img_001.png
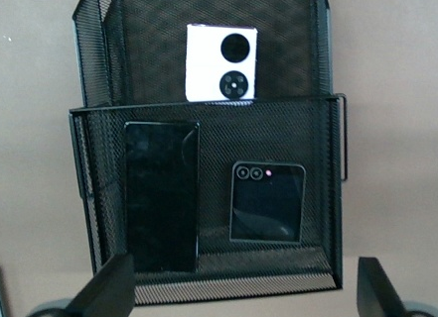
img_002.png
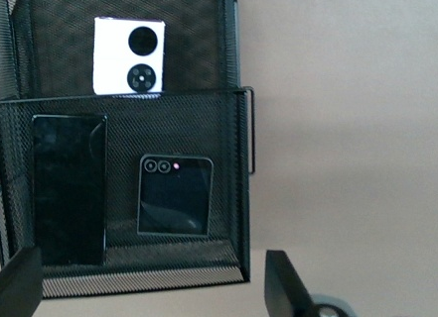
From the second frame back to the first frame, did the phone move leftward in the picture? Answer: no
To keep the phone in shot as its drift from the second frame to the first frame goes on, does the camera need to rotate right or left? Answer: right
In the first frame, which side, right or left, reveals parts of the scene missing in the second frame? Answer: left
